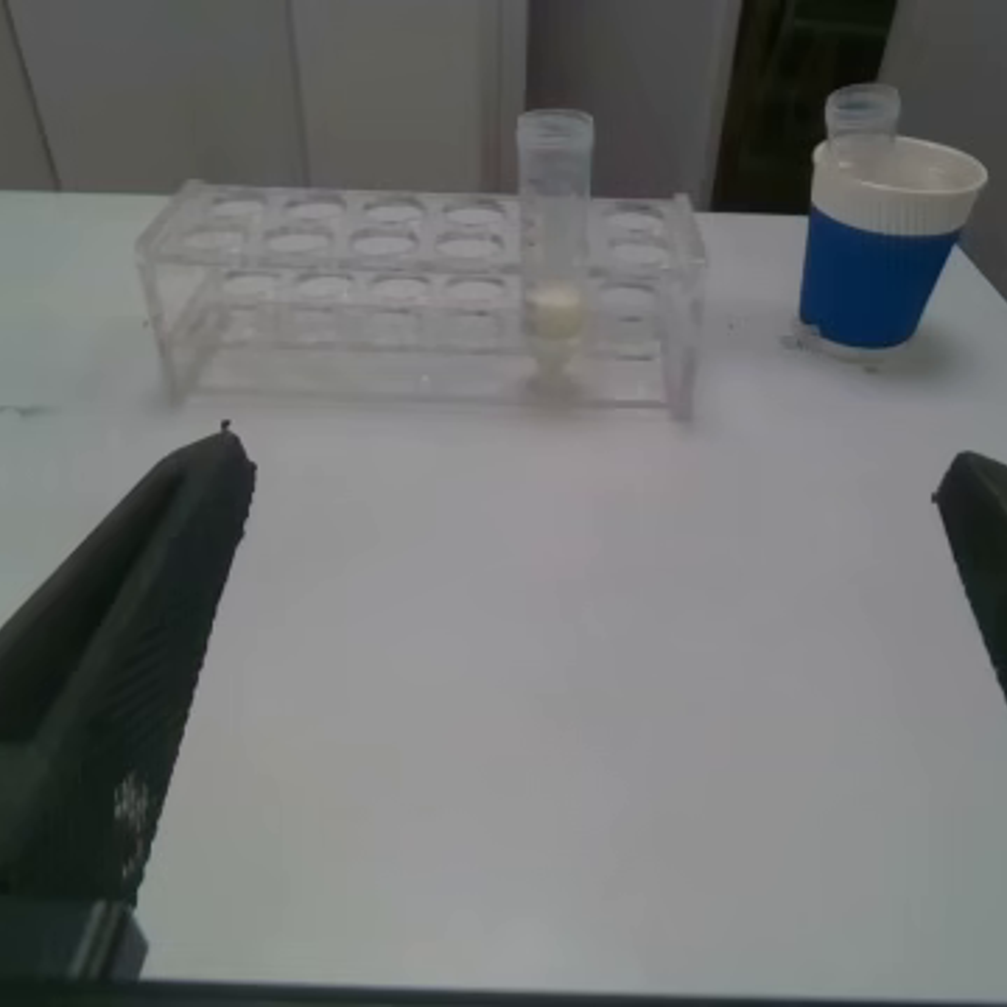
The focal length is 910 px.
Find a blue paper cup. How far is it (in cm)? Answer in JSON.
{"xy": [896, 205], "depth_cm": 39.7}
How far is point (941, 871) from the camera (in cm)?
24.8
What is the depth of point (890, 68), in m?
1.41
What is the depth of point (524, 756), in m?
0.27
